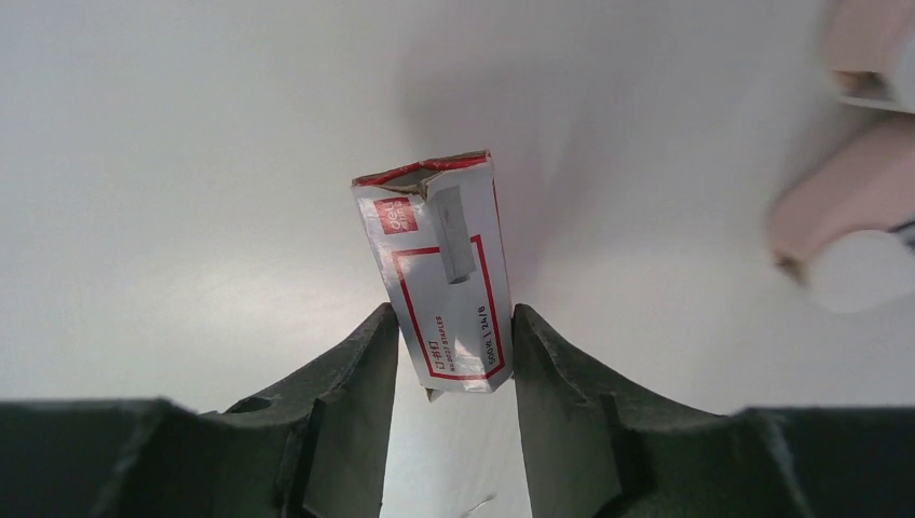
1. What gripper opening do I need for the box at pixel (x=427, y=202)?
0.03 m
